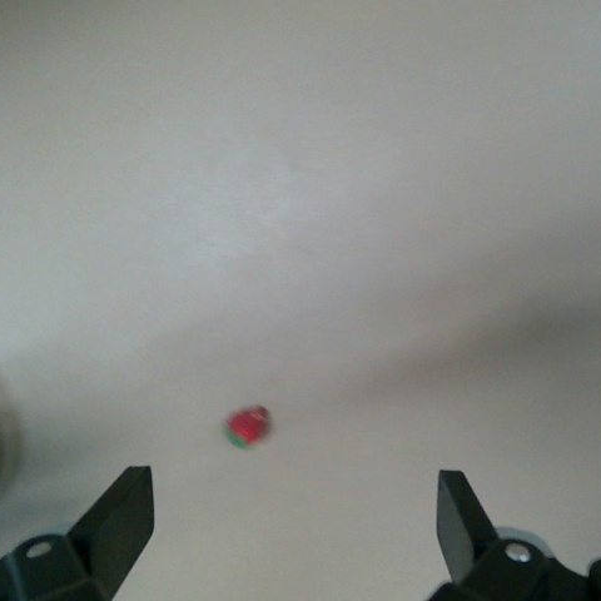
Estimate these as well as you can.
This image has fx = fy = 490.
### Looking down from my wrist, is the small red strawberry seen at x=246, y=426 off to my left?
yes

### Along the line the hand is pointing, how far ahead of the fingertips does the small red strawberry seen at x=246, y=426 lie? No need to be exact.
approximately 26 centimeters

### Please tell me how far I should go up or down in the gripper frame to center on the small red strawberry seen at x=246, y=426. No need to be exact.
8 centimeters down

